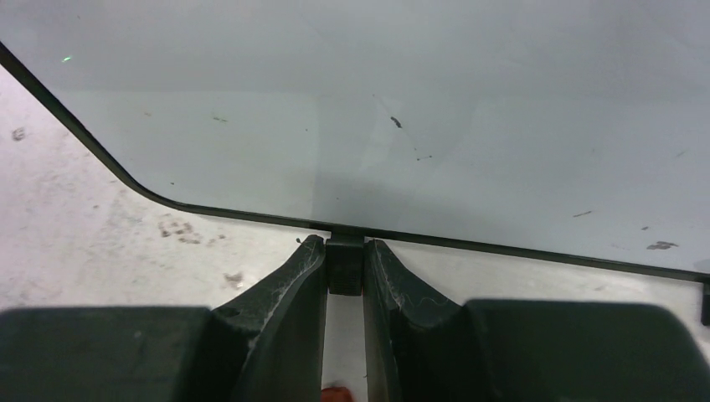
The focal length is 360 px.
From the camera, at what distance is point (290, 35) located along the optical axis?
7.5 centimetres

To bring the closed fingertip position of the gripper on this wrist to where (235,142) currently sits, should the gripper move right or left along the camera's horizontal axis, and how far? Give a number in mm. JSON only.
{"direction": "left", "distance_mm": 32}

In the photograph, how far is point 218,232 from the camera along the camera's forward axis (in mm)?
164

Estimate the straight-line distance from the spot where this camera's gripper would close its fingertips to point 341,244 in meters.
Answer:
0.01

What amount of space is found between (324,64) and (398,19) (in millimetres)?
19

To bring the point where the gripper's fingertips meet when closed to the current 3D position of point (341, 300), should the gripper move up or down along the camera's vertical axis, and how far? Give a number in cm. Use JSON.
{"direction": "down", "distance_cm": 2.4}

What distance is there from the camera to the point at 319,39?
0.07m

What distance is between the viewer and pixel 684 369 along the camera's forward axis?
0.03 m

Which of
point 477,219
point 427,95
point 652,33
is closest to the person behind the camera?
point 652,33

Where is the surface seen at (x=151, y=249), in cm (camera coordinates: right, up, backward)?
(-9.3, -2.3, -16.7)

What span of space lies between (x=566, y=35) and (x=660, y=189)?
0.06 meters

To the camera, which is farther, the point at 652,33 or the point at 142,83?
the point at 142,83

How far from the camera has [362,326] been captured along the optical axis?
0.501 ft

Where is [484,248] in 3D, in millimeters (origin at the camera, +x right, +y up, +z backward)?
(53, -19, -147)

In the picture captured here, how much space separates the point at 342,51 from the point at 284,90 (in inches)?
0.78

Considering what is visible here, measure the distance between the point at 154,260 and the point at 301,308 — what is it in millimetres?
121

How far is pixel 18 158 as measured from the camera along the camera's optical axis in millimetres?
180

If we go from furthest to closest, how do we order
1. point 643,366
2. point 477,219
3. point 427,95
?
1. point 477,219
2. point 427,95
3. point 643,366

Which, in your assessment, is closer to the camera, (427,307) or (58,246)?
(427,307)

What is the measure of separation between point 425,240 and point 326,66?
91 mm

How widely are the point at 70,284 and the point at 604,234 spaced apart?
8.86 inches

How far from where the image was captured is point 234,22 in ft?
0.24

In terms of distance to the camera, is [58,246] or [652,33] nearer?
[652,33]

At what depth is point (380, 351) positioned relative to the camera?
0.211 feet

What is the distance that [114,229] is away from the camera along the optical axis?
0.17 m

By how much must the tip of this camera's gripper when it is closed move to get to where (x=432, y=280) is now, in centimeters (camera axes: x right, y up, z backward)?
(3.6, -1.5, -0.2)

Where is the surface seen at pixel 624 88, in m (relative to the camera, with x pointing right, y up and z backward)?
(0.055, 0.023, -0.073)
